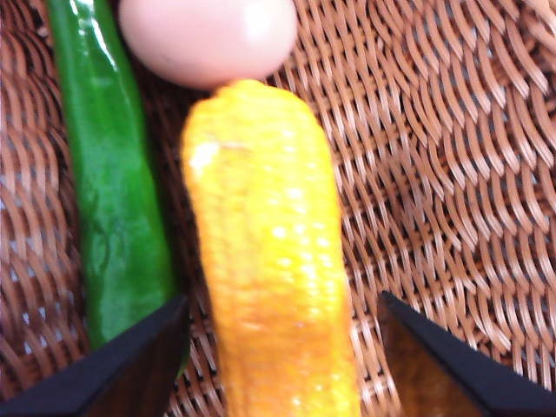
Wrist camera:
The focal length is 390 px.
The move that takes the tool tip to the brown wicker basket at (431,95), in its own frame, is 5.7 cm to the right, 5.8 cm up and 5.8 cm forward.
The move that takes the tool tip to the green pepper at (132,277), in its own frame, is 5.1 cm to the left, 0.5 cm up and 0.8 cm forward.
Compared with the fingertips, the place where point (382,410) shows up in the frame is lower.
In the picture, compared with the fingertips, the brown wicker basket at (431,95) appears higher.
